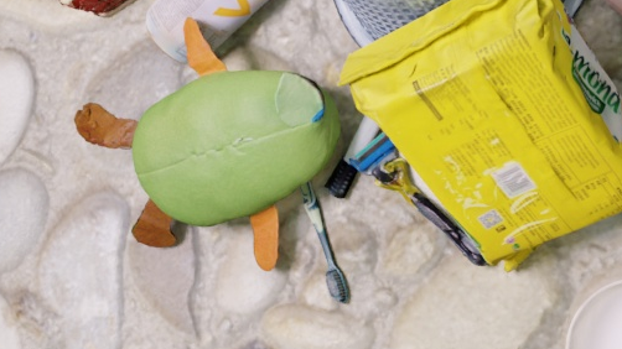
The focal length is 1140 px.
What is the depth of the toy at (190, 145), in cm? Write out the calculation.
Endpoints: (74, 118), (278, 222)
True size ≈ 19.5 cm
Size in the image = sqrt((278 - 74)^2 + (222 - 118)^2) = 229 px
Distance = focal length * true size / size in the image = 1140 * 19.5 / 229 = 97.1 cm
